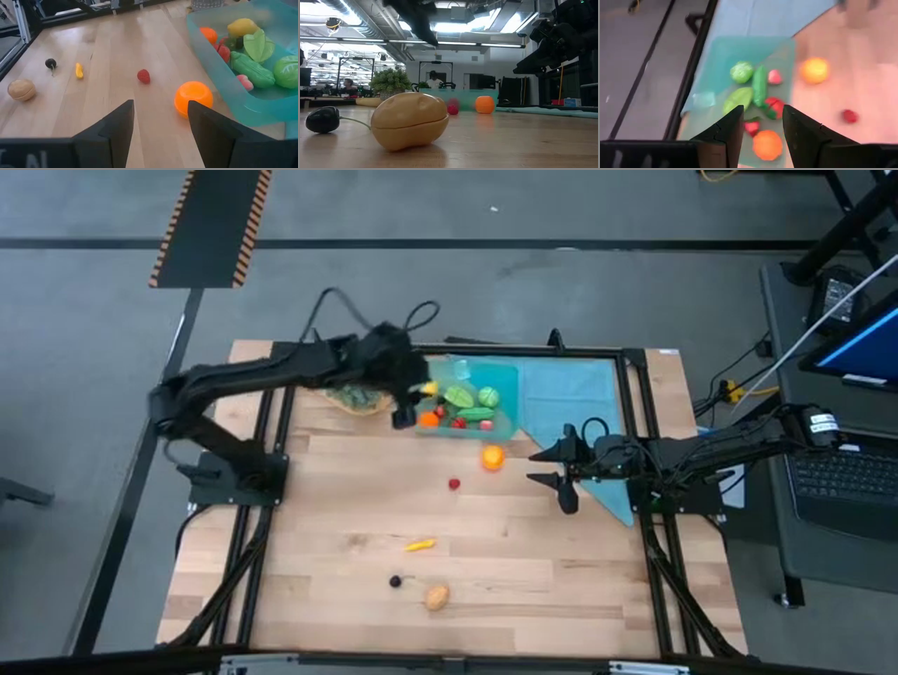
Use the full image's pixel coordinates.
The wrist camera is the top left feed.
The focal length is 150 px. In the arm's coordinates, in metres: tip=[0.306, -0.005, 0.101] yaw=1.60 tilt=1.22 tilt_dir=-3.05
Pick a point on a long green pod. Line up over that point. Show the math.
Long green pod: pixel (251, 67)
Where the gripper would land: (172, 167)
Error right in the picture ≈ 0.146 m
Error up in the picture ≈ 0.128 m
Picture right, in the arm's axes = (cos(yaw), sin(yaw)) = (cos(1.60), sin(1.60)) = (-0.029, 1.000)
Picture up, in the arm's axes = (-sin(yaw), cos(yaw)) = (-1.000, -0.029)
Move = error right · picture right + error up · picture up = 0.146 · (-0.029, 1.000) + 0.128 · (-1.000, -0.029) = (-0.132, 0.142) m
New position = tip + move = (0.306, -0.005) + (-0.132, 0.142) = (0.174, 0.137) m
Length of the move = √((-0.132)² + 0.142²) = 0.194 m
Already lined up (within 0.02 m)? 0.194 ≥ 0.02, so no
